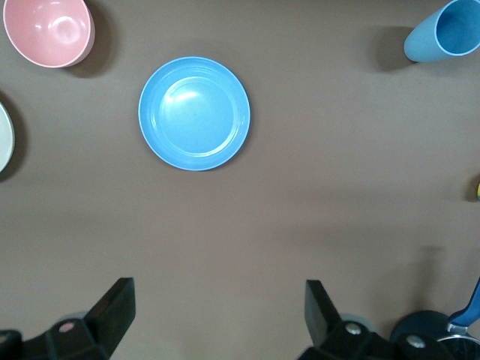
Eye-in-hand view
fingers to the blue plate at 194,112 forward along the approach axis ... 0.386 meters
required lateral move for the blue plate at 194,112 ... Left
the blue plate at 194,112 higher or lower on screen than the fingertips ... Higher
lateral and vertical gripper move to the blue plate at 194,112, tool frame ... 0.072 meters left, then 0.141 meters up
